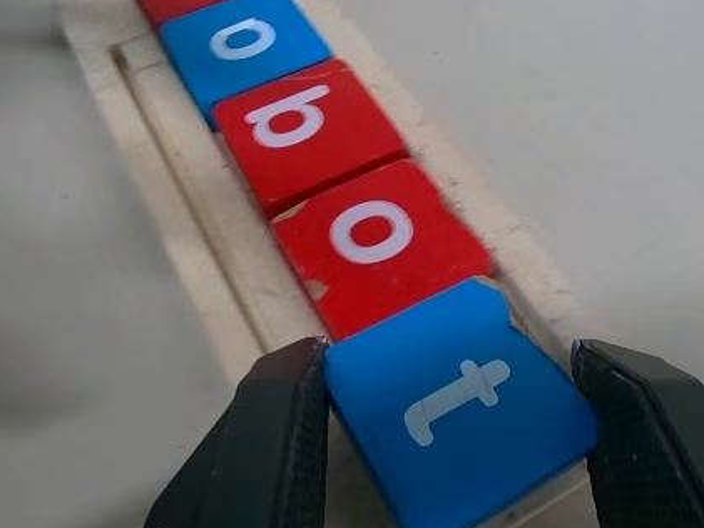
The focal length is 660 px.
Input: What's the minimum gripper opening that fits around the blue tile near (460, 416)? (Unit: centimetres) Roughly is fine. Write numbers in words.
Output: Three centimetres.
